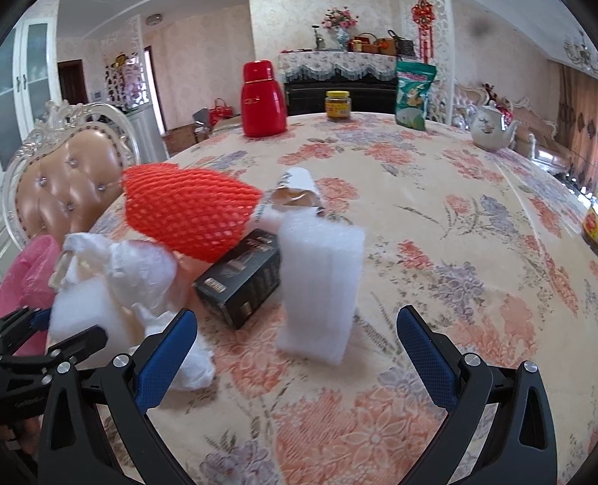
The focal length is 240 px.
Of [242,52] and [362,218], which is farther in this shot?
[242,52]

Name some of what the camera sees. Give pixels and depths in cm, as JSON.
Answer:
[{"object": "upright white foam block", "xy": [319, 282], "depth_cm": 14.3}]

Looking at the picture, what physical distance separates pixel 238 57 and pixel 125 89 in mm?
1832

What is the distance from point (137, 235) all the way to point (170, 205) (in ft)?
0.645

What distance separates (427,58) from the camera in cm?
169.1

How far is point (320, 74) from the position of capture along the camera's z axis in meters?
1.956

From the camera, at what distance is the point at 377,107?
2.100 meters

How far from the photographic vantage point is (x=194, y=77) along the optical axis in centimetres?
297.8

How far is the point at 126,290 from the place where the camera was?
0.502 feet

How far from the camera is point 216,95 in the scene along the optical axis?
325.5 cm

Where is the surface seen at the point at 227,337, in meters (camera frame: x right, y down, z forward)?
(-0.059, 0.078, 0.179)

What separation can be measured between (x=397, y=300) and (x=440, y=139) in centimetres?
64.3

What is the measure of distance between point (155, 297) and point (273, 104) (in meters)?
0.614

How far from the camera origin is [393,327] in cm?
17.5

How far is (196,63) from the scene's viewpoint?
2.830 meters

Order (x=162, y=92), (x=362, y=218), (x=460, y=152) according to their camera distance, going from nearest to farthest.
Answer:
(x=362, y=218) < (x=460, y=152) < (x=162, y=92)

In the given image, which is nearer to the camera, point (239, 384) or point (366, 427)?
point (366, 427)

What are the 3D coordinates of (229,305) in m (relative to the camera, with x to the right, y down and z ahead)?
(-0.051, 0.046, 0.165)
